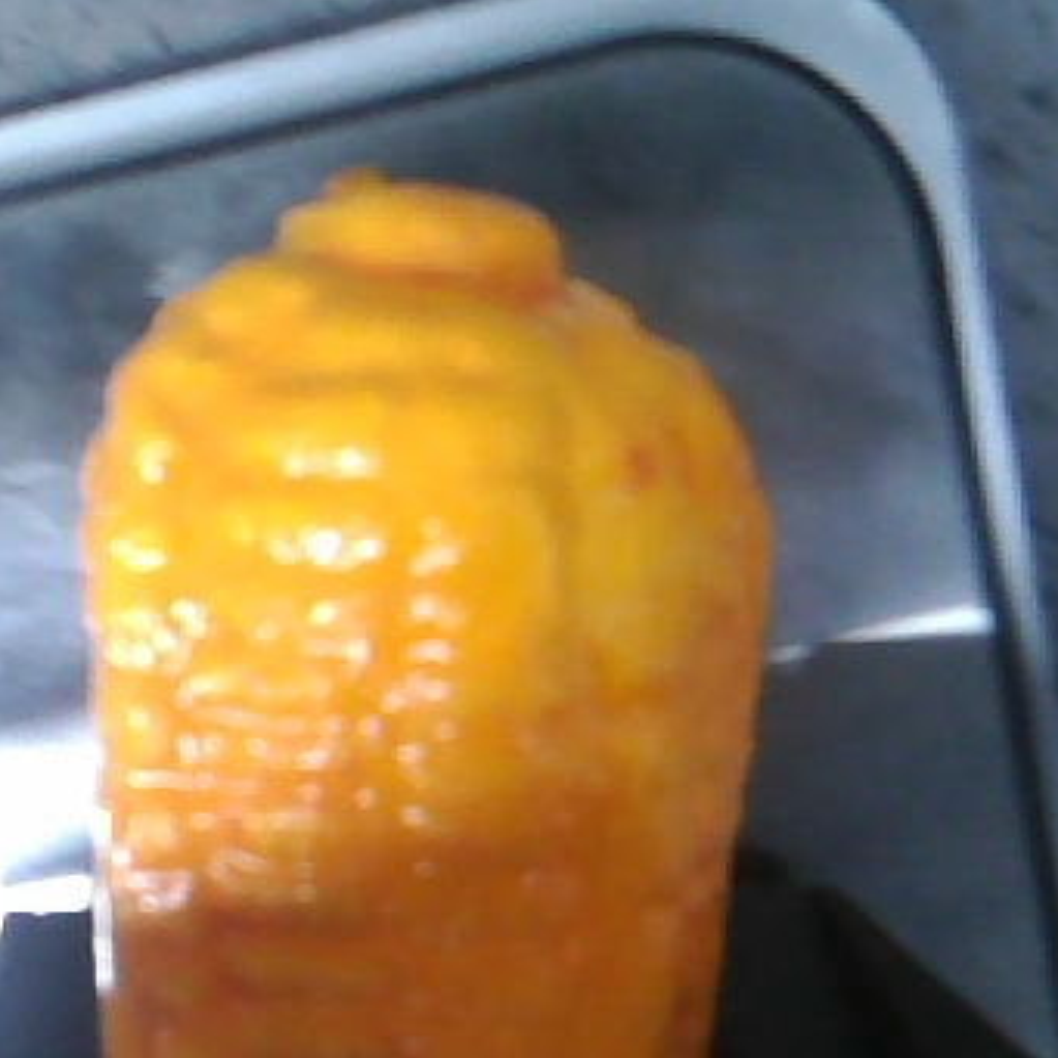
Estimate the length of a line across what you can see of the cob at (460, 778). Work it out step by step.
Actual span ≈ 3.9 cm
Endpoints: (107, 778), (743, 778)
Apparent span = 743 − 107 = 636 px
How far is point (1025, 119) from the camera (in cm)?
14.4
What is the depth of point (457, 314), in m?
0.088
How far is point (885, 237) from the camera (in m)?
0.122
